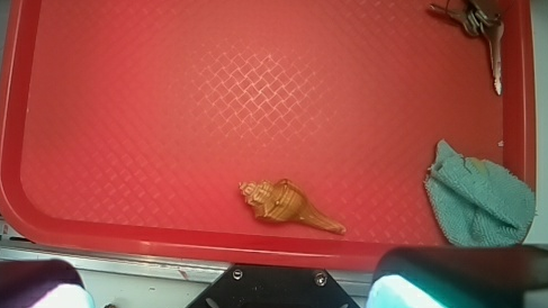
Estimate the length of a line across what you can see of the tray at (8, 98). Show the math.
Real size ≈ 41.8 cm
Opposite edges: (3, 53), (531, 89)
Size in the image = sqrt((531 - 3)^2 + (89 - 53)^2) = 529 px
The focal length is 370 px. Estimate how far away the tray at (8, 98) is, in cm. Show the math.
Distance from the camera = focal length * real size / size in the image = 370 * 41.8 / 529 = 29.2 cm
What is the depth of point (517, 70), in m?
0.268
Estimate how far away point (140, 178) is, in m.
0.293
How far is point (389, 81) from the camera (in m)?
0.287
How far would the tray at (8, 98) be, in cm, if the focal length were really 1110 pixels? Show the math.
Distance from the camera = focal length * real size / size in the image = 1110 * 41.8 / 529 = 87.7 cm
